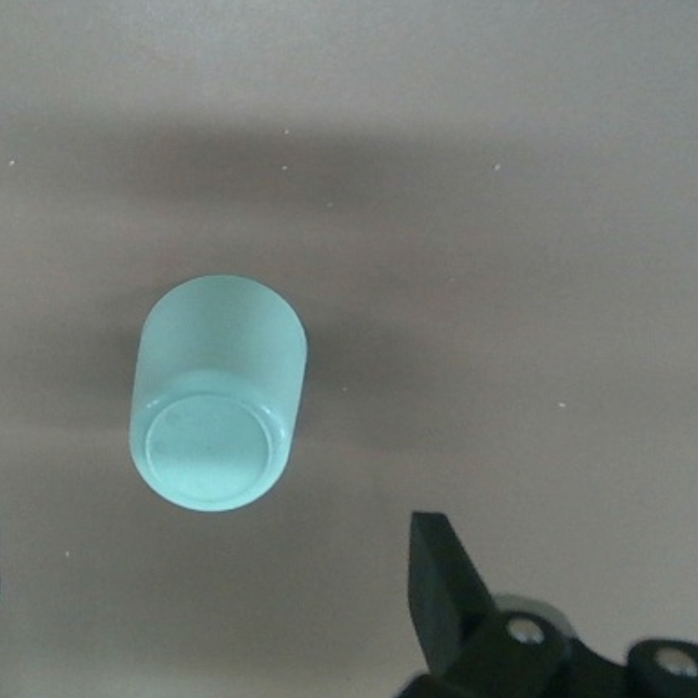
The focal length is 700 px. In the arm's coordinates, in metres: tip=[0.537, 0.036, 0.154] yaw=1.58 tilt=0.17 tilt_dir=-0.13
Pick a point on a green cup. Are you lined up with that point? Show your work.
Green cup: pixel (214, 396)
Going straight down, the gripper lands at: (227, 383)
Error right in the picture ~ -0.005 m
Error up in the picture ~ -0.004 m
Picture right, in the arm's axes = (cos(yaw), sin(yaw)) = (cos(1.58), sin(1.58)) = (-0.009, 1.000)
Picture up, in the arm's axes = (-sin(yaw), cos(yaw)) = (-1.000, -0.009)
Move = error right * picture right + error up * picture up = -0.005 * (-0.009, 1.000) + (-0.004) * (-1.000, -0.009) = (0.004, -0.005) m
Target = tip + move = (0.537, 0.036) + (0.004, -0.005) = (0.541, 0.031) m
Distance to move = sqrt(0.004**2 + (-0.005)**2) = 0.006 m
Lined up (within 0.02 m)? 0.006 < 0.02, so yes
